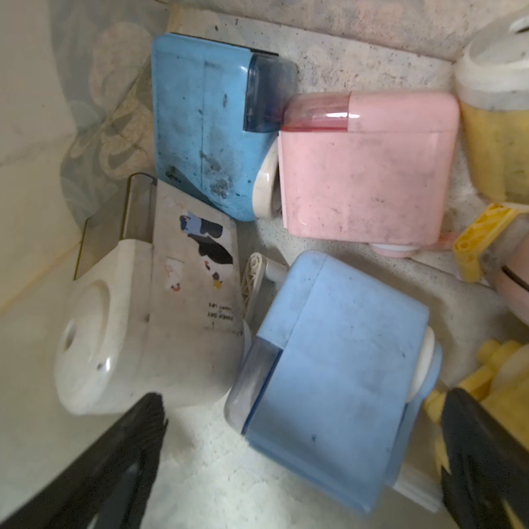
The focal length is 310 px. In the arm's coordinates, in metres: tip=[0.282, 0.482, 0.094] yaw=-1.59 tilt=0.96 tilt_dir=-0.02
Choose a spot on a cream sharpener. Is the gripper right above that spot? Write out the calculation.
Cream sharpener: at (153, 319)
Going straight down, the gripper lands at: (300, 417)
Gap right in the image ≈ -0.057 m
Gap up in the image ≈ 0.030 m
Image right, in the arm's axes = (cos(yaw), sin(yaw)) = (cos(-1.59), sin(-1.59)) = (-0.019, -1.000)
Image up, in the arm's axes = (-sin(yaw), cos(yaw)) = (1.000, -0.019)
Move = gap right × image right + gap up × image up = -0.057 × (-0.019, -1.000) + 0.030 × (1.000, -0.019) = (0.031, 0.056) m
New position = tip + move = (0.282, 0.482) + (0.031, 0.056) = (0.313, 0.538) m
Distance to move = √(0.031² + 0.056²) = 0.064 m
Lined up (within 0.02 m)? 0.064 ≥ 0.02, so no
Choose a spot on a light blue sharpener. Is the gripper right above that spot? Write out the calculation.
Light blue sharpener: at (336, 358)
Going straight down, the gripper lands at: (300, 417)
Gap right in the image ≈ 0.014 m
Gap up in the image ≈ 0.019 m
Image right, in the arm's axes = (cos(yaw), sin(yaw)) = (cos(-1.59), sin(-1.59)) = (-0.019, -1.000)
Image up, in the arm's axes = (-sin(yaw), cos(yaw)) = (1.000, -0.019)
Move = gap right × image right + gap up × image up = 0.014 × (-0.019, -1.000) + 0.019 × (1.000, -0.019) = (0.019, -0.014) m
New position = tip + move = (0.282, 0.482) + (0.019, -0.014) = (0.301, 0.468) m
Distance to move = √(0.019² + (-0.014)²) = 0.024 m
Lined up (within 0.02 m)? 0.024 ≥ 0.02, so no
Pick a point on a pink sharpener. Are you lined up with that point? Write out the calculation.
Pink sharpener: at (365, 173)
Going straight down, the gripper lands at: (300, 417)
Gap right in the image ≈ 0.027 m
Gap up in the image ≈ 0.090 m
Image right, in the arm's axes = (cos(yaw), sin(yaw)) = (cos(-1.59), sin(-1.59)) = (-0.019, -1.000)
Image up, in the arm's axes = (-sin(yaw), cos(yaw)) = (1.000, -0.019)
Move = gap right × image right + gap up × image up = 0.027 × (-0.019, -1.000) + 0.090 × (1.000, -0.019) = (0.089, -0.029) m
New position = tip + move = (0.282, 0.482) + (0.089, -0.029) = (0.371, 0.453) m
Distance to move = √(0.089² + (-0.029)²) = 0.094 m
Lined up (within 0.02 m)? 0.094 ≥ 0.02, so no
